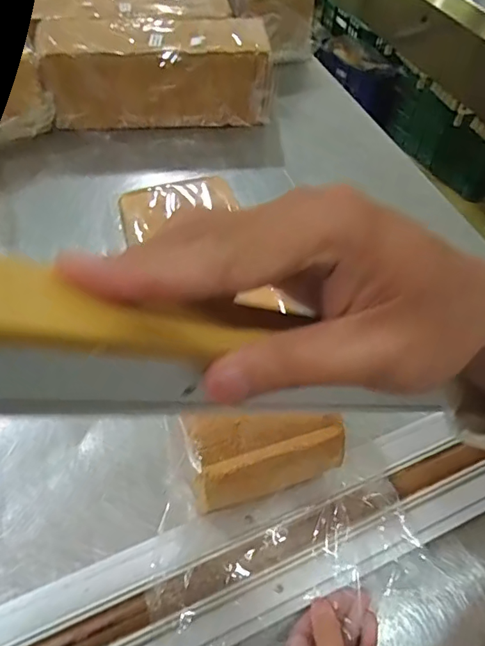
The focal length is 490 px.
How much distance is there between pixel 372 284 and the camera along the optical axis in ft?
0.521

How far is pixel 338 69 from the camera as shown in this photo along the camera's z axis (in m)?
2.409

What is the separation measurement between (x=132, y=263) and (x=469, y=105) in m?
1.685

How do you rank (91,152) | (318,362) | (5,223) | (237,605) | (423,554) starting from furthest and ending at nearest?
(91,152) > (5,223) > (423,554) > (237,605) > (318,362)

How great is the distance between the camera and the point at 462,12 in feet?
3.997

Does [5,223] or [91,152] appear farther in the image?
[91,152]

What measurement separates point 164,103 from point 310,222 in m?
0.757

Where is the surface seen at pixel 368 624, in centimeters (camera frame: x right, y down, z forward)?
(10.1, 24.1, 39.4)

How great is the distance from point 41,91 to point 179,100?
213mm

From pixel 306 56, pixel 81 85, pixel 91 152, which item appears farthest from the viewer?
pixel 306 56

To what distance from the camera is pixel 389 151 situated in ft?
2.892

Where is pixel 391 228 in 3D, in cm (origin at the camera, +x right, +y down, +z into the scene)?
(5.1, -3.2, 17.0)

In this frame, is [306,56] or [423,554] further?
[306,56]

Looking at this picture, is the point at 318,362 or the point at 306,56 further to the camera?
the point at 306,56

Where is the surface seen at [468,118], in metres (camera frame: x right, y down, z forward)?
(0.714, -0.649, 1.563)

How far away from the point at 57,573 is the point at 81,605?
46mm

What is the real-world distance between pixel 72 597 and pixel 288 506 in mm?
191

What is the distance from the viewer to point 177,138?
2.824 ft

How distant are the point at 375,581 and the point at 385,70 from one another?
239.8 cm

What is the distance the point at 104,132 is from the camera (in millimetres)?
836

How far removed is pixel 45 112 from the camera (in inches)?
31.02

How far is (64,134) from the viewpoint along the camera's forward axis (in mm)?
823

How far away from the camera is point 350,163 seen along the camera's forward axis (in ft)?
2.824
